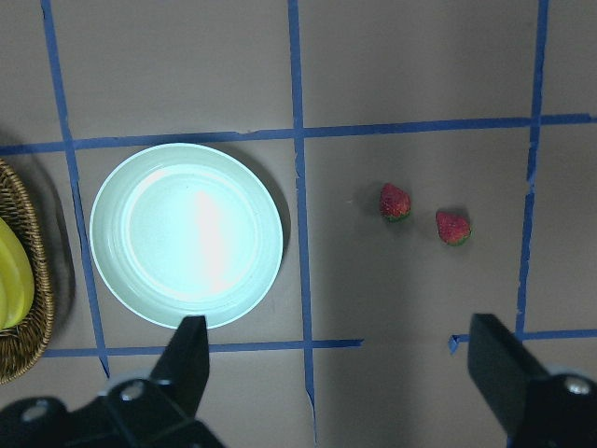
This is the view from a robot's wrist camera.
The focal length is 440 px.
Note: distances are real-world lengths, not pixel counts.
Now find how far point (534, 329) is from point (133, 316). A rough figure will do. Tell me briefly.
About 45 centimetres, straight-line.
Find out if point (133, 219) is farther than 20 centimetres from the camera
Yes.
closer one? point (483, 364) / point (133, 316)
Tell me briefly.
Should be point (483, 364).
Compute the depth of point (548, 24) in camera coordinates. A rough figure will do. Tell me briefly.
Maybe 42 centimetres.
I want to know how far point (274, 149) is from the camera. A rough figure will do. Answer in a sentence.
The camera is 45 centimetres from point (274, 149).
